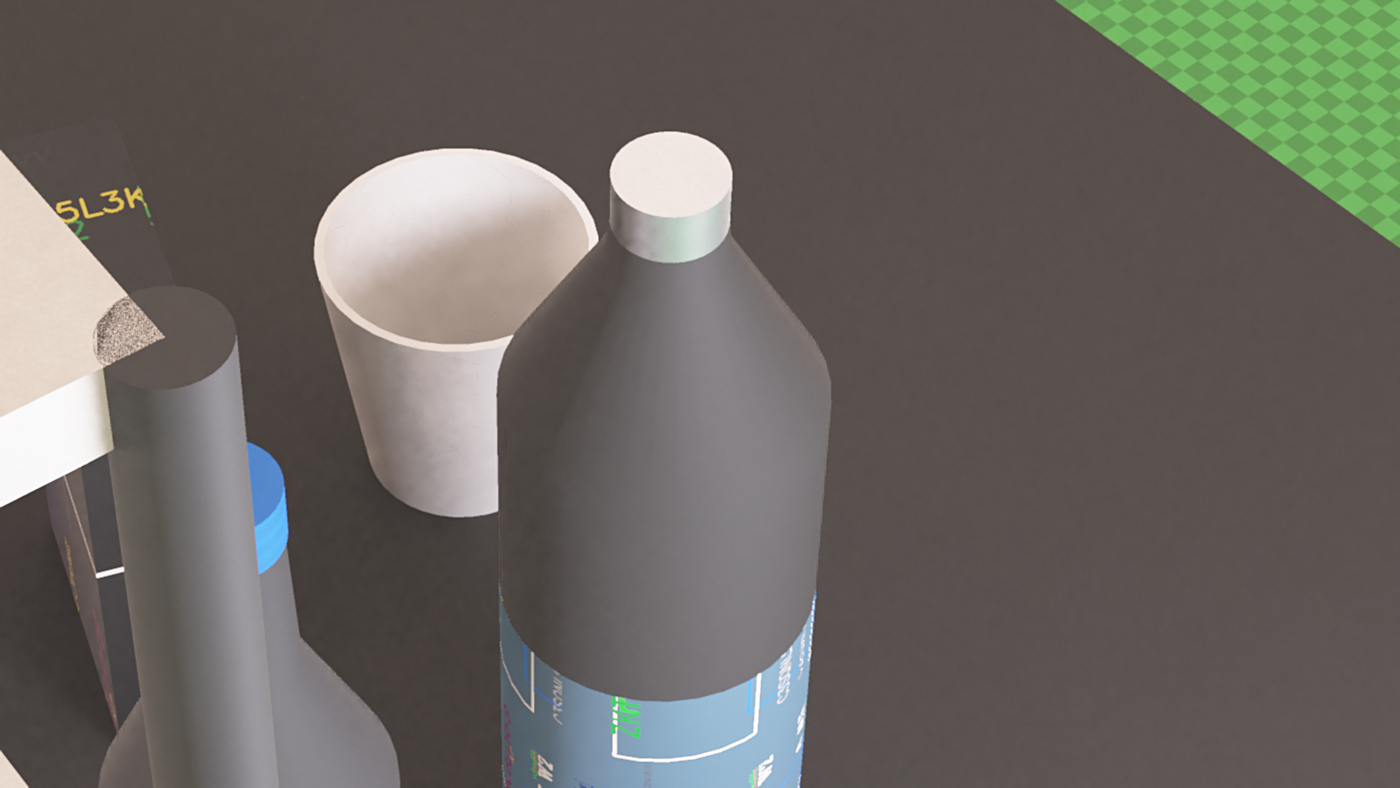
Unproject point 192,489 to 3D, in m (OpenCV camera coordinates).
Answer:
(-0.070, 0.013, 0.507)

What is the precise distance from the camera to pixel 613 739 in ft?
3.302

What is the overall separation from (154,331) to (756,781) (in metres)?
0.559

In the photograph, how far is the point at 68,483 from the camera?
1.121 m

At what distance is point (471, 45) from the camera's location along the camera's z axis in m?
1.392

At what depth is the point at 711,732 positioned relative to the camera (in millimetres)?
1006

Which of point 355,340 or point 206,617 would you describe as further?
point 355,340

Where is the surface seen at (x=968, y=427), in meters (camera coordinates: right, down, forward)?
(0.093, 0.012, 1.269)

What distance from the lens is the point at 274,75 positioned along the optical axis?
1378mm

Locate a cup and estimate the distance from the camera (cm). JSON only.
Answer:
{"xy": [444, 285], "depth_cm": 124.8}

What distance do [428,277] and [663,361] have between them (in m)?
0.336

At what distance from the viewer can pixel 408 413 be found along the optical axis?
1.188 m

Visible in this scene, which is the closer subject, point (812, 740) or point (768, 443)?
point (768, 443)

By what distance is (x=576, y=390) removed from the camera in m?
0.931

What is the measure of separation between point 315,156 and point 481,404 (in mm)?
204

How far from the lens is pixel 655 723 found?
99.9 cm

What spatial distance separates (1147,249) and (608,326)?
449 millimetres

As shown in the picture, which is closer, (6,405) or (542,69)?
(6,405)
